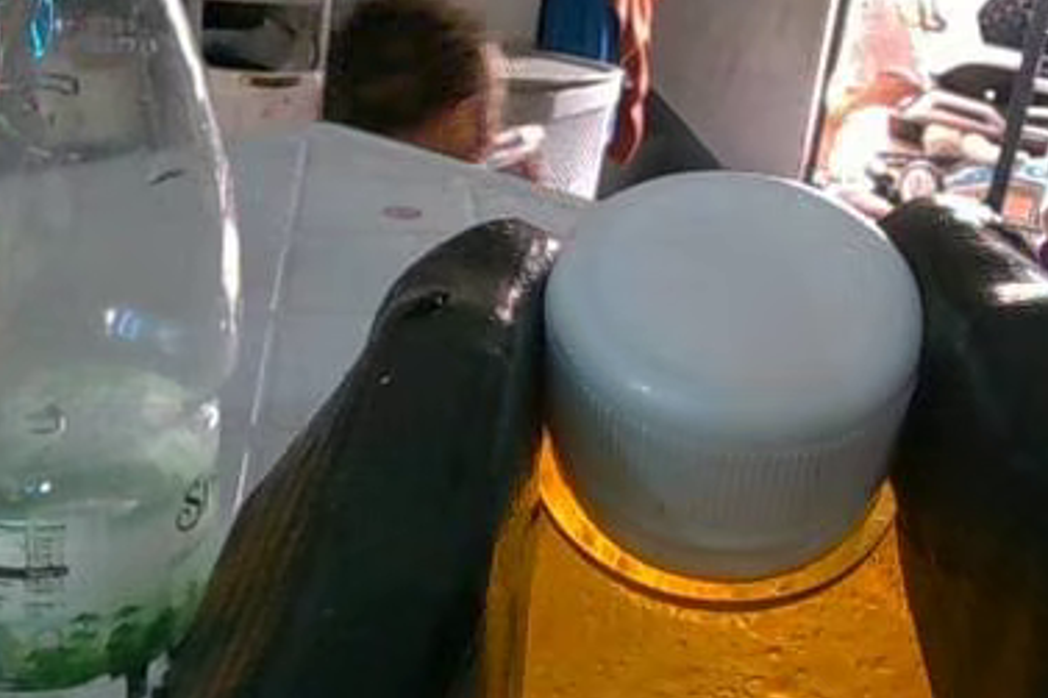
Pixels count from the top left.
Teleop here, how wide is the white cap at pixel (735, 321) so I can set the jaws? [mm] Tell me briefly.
It measures about 25 mm.
